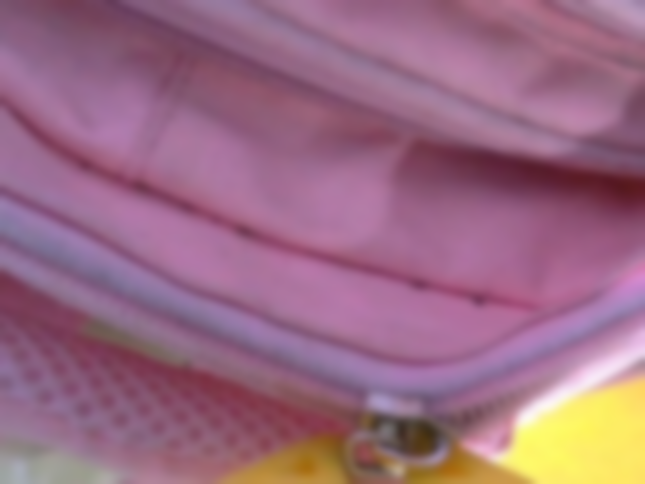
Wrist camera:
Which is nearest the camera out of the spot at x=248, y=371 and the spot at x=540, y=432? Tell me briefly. The spot at x=248, y=371 is closer.
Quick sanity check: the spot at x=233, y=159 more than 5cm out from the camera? yes
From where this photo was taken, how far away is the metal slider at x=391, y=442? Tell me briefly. Depth: 8.3cm.
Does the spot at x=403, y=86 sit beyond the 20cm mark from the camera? no
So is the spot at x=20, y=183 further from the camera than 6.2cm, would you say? yes
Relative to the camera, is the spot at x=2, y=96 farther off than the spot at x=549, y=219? no
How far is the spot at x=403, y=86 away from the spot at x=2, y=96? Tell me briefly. They're about 6.0cm apart.
